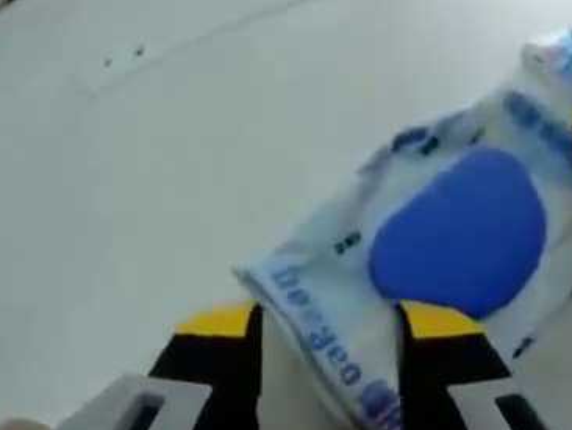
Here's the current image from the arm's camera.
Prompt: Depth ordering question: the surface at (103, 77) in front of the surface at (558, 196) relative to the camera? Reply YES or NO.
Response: NO.

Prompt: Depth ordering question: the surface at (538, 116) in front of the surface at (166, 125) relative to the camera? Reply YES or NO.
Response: YES.

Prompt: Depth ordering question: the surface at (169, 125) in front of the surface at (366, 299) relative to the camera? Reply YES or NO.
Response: NO.

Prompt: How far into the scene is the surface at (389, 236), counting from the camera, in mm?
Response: 152

